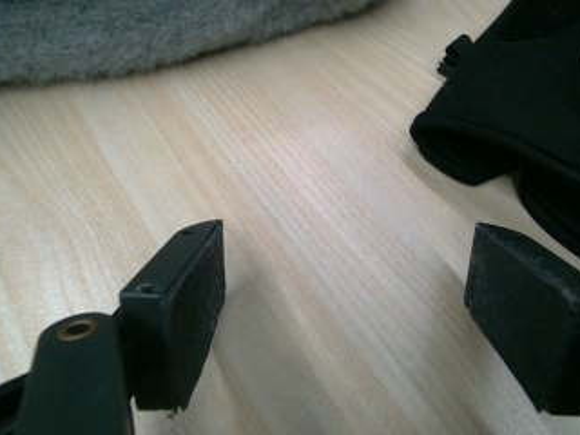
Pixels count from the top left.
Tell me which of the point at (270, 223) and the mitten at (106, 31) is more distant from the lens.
mitten at (106, 31)
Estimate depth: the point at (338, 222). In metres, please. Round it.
0.12
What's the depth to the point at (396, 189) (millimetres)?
123
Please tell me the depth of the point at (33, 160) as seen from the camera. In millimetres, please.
135
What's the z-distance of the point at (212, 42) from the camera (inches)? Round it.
6
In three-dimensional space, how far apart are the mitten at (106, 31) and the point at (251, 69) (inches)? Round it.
2
